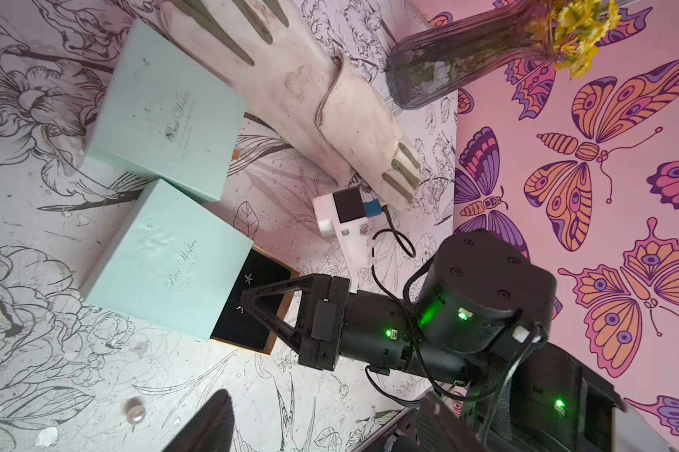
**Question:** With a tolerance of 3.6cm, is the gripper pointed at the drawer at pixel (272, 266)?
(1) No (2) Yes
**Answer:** (1) No

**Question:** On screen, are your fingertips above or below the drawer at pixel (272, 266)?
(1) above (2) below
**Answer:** (2) below

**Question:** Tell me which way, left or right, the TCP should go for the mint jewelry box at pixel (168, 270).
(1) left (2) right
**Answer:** (1) left

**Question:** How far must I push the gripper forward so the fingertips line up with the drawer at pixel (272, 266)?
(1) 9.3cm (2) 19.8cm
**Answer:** (2) 19.8cm

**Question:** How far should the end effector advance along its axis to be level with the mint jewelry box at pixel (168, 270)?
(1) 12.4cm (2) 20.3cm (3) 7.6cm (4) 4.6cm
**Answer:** (1) 12.4cm

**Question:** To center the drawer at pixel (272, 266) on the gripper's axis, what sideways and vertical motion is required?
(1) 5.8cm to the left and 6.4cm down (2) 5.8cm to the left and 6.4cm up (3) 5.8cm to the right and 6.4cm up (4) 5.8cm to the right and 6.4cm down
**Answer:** (1) 5.8cm to the left and 6.4cm down

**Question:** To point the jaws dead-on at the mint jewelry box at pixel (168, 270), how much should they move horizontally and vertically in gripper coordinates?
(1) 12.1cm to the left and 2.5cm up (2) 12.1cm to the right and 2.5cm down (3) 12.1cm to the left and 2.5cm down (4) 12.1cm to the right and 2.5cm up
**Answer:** (3) 12.1cm to the left and 2.5cm down

